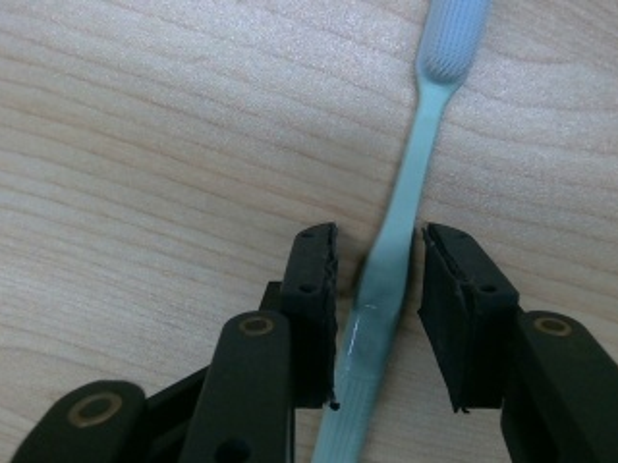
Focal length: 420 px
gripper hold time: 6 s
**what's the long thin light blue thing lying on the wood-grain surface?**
It's a toothbrush.

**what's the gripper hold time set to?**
6 s

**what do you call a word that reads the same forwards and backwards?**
It's called a palindrome.

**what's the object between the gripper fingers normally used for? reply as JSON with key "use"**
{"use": "brushing teeth"}

**Answer this for the image: the point at (400, 151) closer to the camera than the point at (477, 301)? Yes or no?**
no

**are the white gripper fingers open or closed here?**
open, but they're black, not white

